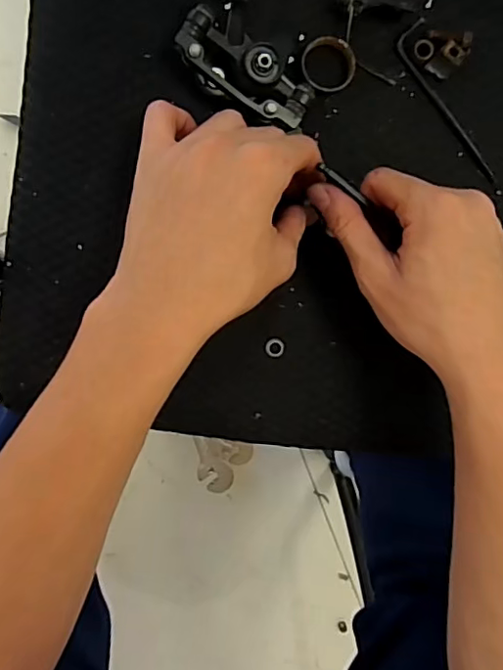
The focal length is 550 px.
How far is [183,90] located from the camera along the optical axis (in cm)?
31.8

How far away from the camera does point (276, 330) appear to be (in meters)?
0.342

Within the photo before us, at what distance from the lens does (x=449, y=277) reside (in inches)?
10.28

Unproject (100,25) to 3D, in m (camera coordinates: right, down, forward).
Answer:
(-0.088, -0.180, 0.304)

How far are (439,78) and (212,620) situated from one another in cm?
82.2

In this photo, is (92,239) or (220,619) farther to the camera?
(220,619)

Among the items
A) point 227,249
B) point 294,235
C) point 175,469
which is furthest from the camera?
point 175,469

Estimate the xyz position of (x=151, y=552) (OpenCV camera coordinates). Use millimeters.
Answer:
(-149, 318, 867)

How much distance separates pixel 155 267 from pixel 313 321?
0.416 ft

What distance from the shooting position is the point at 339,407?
1.169ft

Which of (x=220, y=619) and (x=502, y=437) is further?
(x=220, y=619)

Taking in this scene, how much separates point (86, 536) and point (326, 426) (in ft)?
0.528

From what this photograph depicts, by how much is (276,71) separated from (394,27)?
0.090 m

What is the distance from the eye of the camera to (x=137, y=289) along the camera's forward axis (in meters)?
0.250

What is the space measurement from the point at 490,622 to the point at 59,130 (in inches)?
13.42

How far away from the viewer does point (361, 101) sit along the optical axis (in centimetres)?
32.8

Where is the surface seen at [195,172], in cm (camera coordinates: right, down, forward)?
(-2.6, -7.6, 24.9)

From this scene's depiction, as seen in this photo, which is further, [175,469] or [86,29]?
[175,469]

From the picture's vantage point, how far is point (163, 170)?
261mm

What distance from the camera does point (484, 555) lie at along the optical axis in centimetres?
27.8

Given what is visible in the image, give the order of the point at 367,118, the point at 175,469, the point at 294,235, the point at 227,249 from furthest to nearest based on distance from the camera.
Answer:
the point at 175,469 > the point at 367,118 > the point at 294,235 > the point at 227,249

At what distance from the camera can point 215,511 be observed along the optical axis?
34.20 inches

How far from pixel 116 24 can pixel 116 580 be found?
782mm
